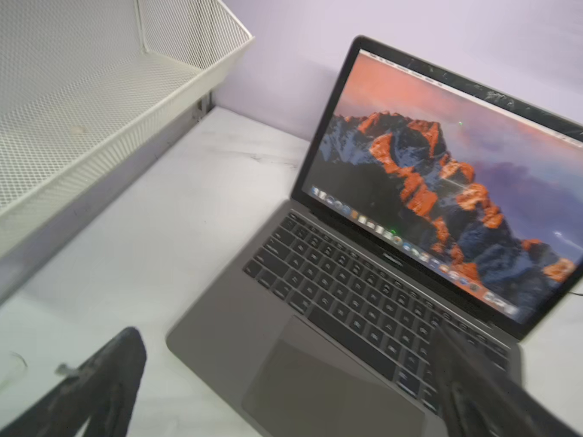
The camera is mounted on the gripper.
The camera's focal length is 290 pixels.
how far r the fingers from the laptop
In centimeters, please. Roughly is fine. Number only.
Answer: 28
